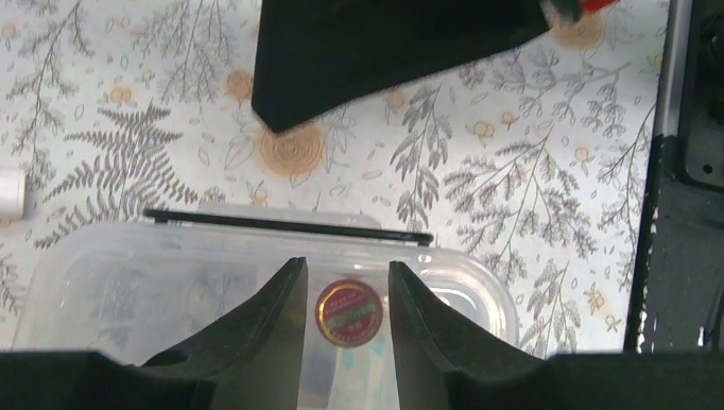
(1) How far is pixel x=520, y=44 from me, looking through this camera?
1. 210 mm
2. 143 mm
3. 98 mm
4. 67 mm
Solution: 3
(2) Work out how far pixel x=463, y=121 is from the camera's viewpoint.
1. 596 mm
2. 310 mm
3. 1146 mm
4. 161 mm
Solution: 2
(3) Which sits further from the lens, pixel x=291, y=328 or pixel x=704, y=251?
1. pixel x=291, y=328
2. pixel x=704, y=251
Solution: 2
(4) Can you tell if pixel x=575, y=148 is more than 560 mm away from the camera?
1. No
2. Yes
Solution: 1
(5) How far does the camera sit from pixel x=234, y=326?
1. 153 mm
2. 89 mm
Solution: 2
(6) distance camera pixel x=442, y=0
1. 102 mm
2. 72 mm
Solution: 1
